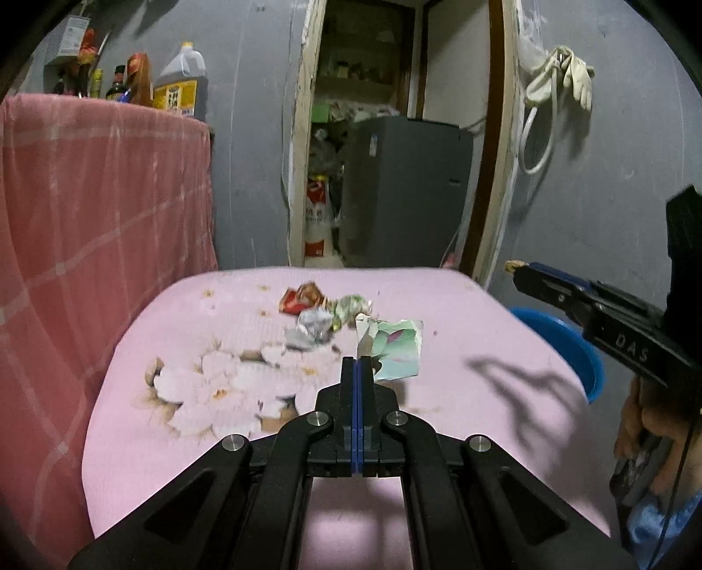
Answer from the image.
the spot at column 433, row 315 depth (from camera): 0.292 m
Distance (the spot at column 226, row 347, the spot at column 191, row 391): 0.058 m
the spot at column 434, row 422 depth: 0.159 m
